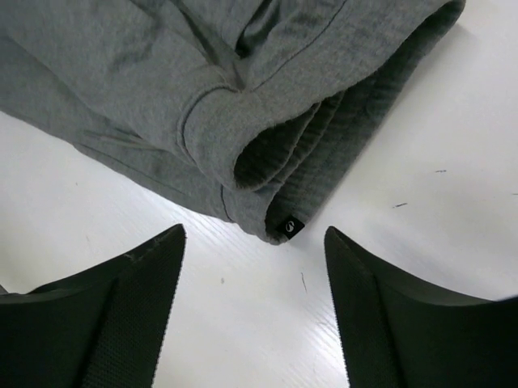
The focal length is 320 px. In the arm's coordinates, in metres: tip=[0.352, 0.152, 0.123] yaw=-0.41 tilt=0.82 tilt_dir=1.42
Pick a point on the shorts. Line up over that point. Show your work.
Shorts: pixel (121, 73)
Where the gripper would land: (294, 205)
Error right in the image: about -0.132 m
Error up in the image: about 0.102 m
Image right, in the arm's axes = (cos(yaw), sin(yaw)) = (cos(-0.41), sin(-0.41)) = (0.917, -0.399)
Image up, in the arm's axes = (-sin(yaw), cos(yaw)) = (0.399, 0.917)
Move = error right * image right + error up * image up = -0.132 * (0.917, -0.399) + 0.102 * (0.399, 0.917) = (-0.080, 0.146) m
New position = tip + move = (0.352, 0.152) + (-0.080, 0.146) = (0.272, 0.298) m
Distance to move = sqrt((-0.080)^2 + 0.146^2) = 0.166 m
Already lined up (within 0.02 m)? 0.166 >= 0.02, so no
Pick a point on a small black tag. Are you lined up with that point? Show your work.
Small black tag: pixel (286, 229)
Where the gripper would land: (294, 205)
Error right in the image: about -0.005 m
Error up in the image: about -0.018 m
Image right, in the arm's axes = (cos(yaw), sin(yaw)) = (cos(-0.41), sin(-0.41)) = (0.917, -0.399)
Image up, in the arm's axes = (-sin(yaw), cos(yaw)) = (0.399, 0.917)
Move = error right * image right + error up * image up = -0.005 * (0.917, -0.399) + (-0.018) * (0.399, 0.917) = (-0.012, -0.015) m
New position = tip + move = (0.352, 0.152) + (-0.012, -0.015) = (0.340, 0.137) m
Distance to move = sqrt((-0.012)^2 + (-0.015)^2) = 0.019 m
Lined up (within 0.02 m)? 0.019 < 0.02, so yes
